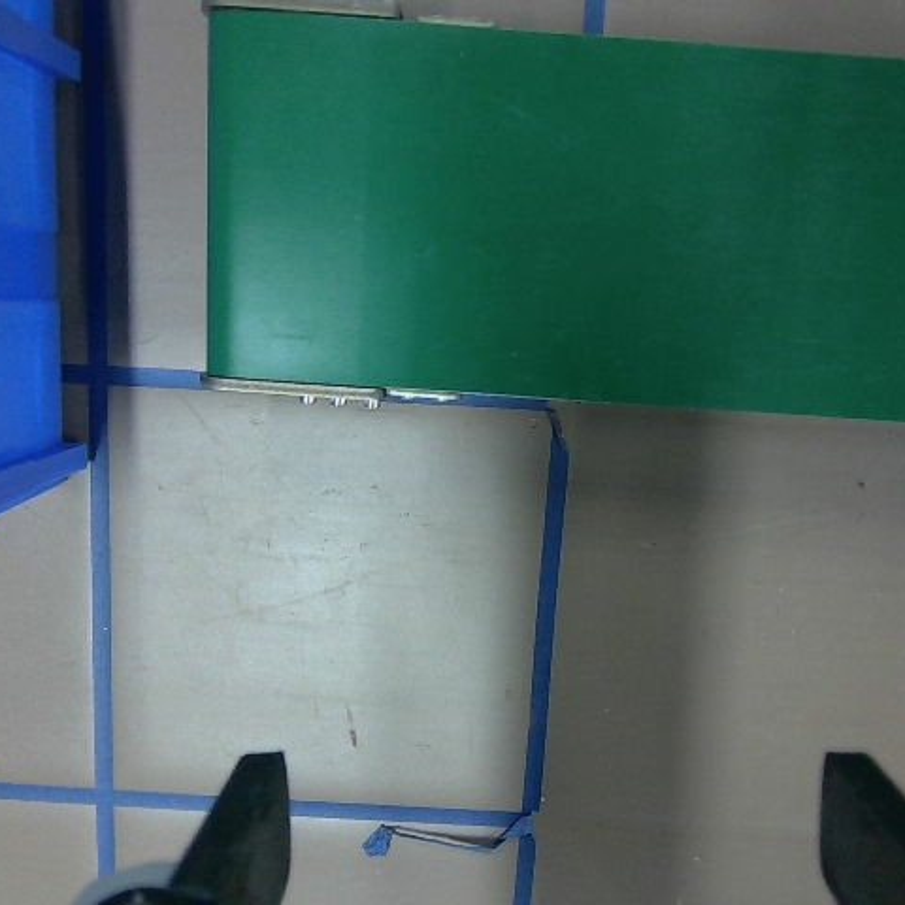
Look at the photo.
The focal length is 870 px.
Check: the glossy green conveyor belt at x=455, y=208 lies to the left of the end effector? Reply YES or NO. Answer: YES.
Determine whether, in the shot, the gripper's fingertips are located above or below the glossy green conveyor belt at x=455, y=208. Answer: Below.
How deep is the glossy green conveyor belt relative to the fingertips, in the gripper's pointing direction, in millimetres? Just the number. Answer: 229
